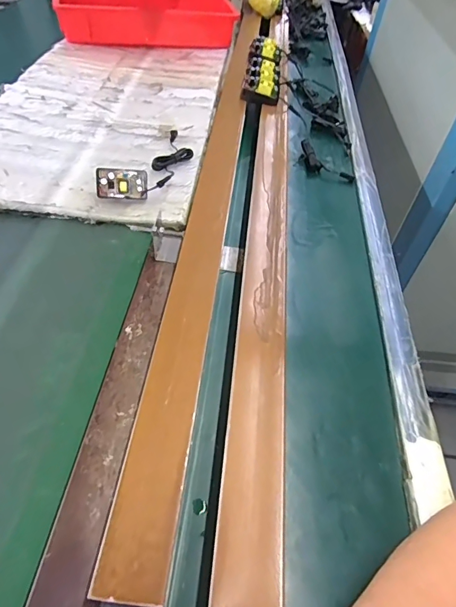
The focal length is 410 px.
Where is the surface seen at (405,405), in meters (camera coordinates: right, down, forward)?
(0.182, 0.105, 0.422)

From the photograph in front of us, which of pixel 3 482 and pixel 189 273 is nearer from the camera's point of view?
pixel 3 482

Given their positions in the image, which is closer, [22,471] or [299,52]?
[22,471]

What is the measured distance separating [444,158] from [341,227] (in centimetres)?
25.7

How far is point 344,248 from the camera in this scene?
2.033 feet

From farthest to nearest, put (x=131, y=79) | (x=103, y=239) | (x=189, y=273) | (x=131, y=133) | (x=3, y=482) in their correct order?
(x=131, y=79), (x=131, y=133), (x=103, y=239), (x=189, y=273), (x=3, y=482)

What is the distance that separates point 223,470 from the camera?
326mm

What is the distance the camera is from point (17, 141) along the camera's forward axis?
2.276ft

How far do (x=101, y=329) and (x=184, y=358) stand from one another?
13.7 centimetres

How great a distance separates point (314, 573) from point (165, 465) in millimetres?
148

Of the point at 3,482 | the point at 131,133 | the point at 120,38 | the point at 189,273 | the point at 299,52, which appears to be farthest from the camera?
the point at 299,52

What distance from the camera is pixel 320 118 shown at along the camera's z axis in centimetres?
85.1

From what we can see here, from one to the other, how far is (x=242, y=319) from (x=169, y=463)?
0.547 ft

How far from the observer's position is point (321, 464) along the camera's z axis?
0.387 metres

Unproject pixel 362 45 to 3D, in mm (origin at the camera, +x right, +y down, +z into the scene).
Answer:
(441, -847, 1349)

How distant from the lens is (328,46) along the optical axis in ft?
4.025

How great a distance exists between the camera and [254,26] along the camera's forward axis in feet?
3.780

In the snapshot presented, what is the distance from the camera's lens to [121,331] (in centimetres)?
47.0

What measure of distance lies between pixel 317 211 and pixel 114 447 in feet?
1.609

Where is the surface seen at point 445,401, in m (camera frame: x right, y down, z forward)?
(0.703, 0.318, 1.332)

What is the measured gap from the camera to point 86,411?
405 mm

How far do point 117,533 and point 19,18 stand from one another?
5.815 ft

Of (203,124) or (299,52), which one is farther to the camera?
(299,52)
